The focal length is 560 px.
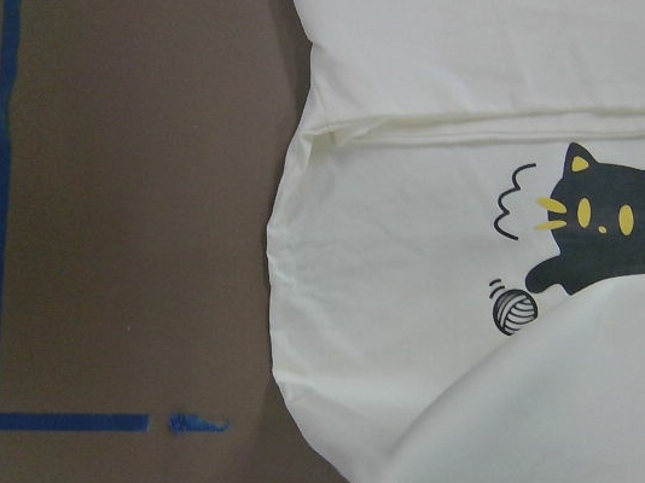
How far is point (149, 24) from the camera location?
34.7 cm

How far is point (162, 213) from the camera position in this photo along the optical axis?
1.125ft

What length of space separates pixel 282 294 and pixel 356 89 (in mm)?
135

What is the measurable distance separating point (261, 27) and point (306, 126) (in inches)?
2.69

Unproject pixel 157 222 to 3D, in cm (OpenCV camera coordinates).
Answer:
(-9.9, -1.1, 34.2)

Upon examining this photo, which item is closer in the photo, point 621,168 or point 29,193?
point 29,193

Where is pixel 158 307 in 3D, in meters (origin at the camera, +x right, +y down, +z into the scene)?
(-0.098, 0.039, 0.340)

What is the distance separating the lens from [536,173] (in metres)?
0.36

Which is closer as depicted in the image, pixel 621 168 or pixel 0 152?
pixel 0 152

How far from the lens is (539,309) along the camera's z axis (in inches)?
14.01

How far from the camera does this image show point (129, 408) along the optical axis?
33.6 centimetres

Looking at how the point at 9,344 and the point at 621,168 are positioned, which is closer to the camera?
the point at 9,344

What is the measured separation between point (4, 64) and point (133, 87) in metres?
0.07

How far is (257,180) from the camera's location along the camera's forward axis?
1.143 ft

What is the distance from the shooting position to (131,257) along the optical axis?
1.116 ft

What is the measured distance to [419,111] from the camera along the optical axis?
13.96 inches

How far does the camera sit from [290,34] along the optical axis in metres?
0.35

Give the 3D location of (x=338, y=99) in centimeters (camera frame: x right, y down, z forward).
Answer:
(1.0, -8.8, 35.1)

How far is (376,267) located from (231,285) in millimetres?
90

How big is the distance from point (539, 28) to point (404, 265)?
0.18 metres

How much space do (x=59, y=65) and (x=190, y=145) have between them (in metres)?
0.09
